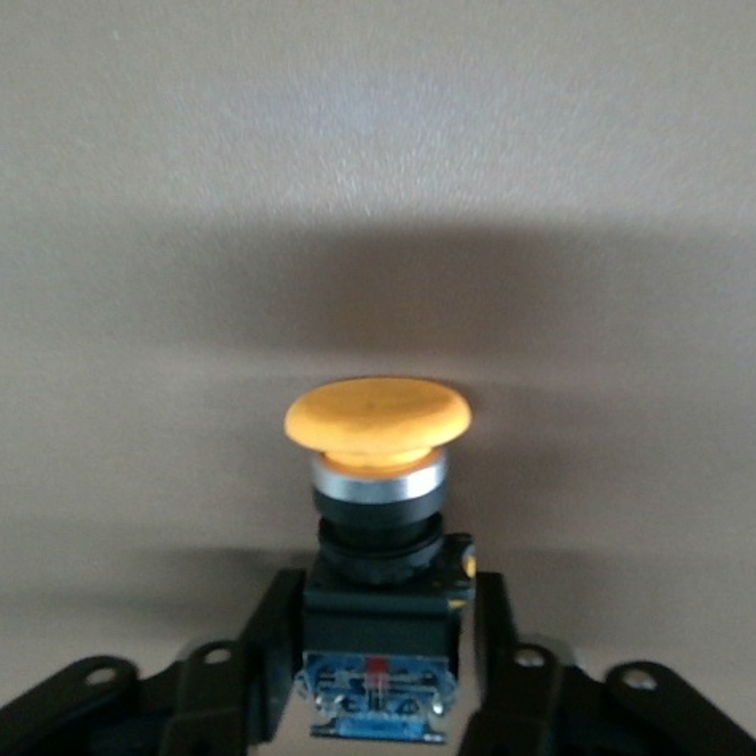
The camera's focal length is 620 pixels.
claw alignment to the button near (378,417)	Left: 1 mm, up: 57 mm.
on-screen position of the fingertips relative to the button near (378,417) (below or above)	Below.
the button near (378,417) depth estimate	127 mm.
